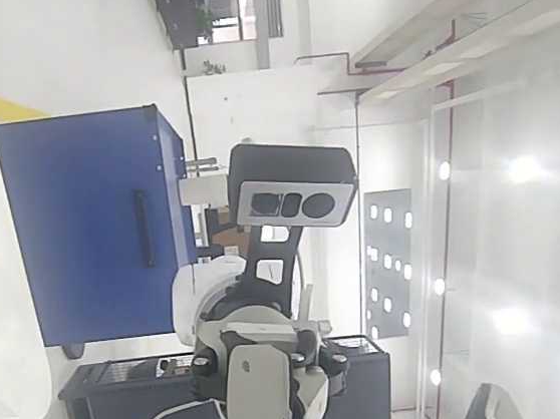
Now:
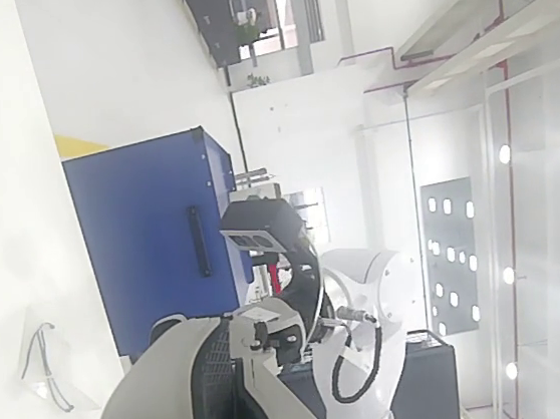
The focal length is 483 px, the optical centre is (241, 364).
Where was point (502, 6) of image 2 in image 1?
[454, 27]
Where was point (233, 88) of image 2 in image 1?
[188, 73]
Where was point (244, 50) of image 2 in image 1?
[202, 35]
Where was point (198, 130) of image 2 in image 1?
[151, 109]
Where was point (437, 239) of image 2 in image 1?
[375, 245]
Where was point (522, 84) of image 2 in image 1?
[466, 105]
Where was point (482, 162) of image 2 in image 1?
[423, 176]
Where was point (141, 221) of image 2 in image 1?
[80, 200]
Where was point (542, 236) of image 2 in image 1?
[473, 252]
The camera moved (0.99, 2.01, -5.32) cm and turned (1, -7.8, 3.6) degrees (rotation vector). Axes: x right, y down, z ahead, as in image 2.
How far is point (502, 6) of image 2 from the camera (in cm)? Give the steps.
Match in image 1: (454, 27)
Lens distortion: too large to triangulate
Depth by eye ≈ 516.9 cm
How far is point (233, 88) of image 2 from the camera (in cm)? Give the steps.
Match in image 1: (188, 73)
Lens distortion: small
Corrected for the turn = (188, 73) rotated by (-1, 7.8, -3.6) degrees = (237, 88)
Shift in x = 237 - 233 = 4 px, too small to triangulate
Depth by eye ≈ 642.8 cm
